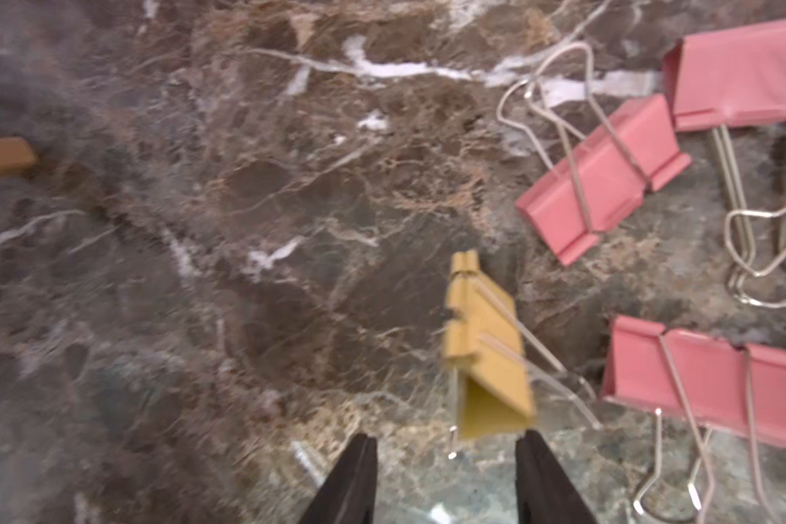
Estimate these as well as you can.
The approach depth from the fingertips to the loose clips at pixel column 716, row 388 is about 0.015 meters.
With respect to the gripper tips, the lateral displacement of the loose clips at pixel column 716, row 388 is 0.078 meters to the right.
